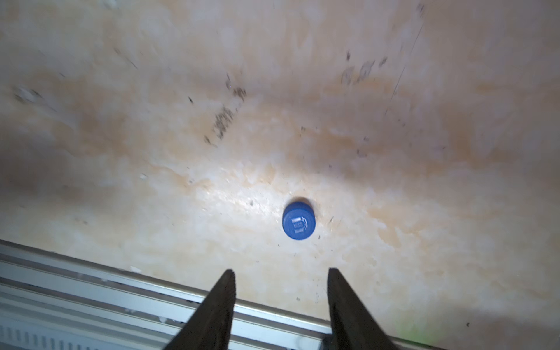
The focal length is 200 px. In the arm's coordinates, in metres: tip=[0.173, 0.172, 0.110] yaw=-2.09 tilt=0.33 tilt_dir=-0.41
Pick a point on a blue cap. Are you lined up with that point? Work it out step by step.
Blue cap: pixel (298, 225)
Where the gripper would land: (286, 217)
Error right in the image ≈ 0.011 m
Error up in the image ≈ -0.007 m
Image right, in the arm's axes = (cos(yaw), sin(yaw)) = (cos(-2.09), sin(-2.09)) = (-0.496, -0.868)
Image up, in the arm's axes = (-sin(yaw), cos(yaw)) = (0.868, -0.496)
Move = error right × image right + error up × image up = 0.011 × (-0.496, -0.868) + (-0.007) × (0.868, -0.496) = (-0.012, -0.006) m
Target = tip + move = (0.173, 0.172) + (-0.012, -0.006) = (0.161, 0.166) m
Length of the move = √((-0.012)² + (-0.006)²) = 0.013 m
Lined up (within 0.02 m)? 0.013 < 0.02, so yes
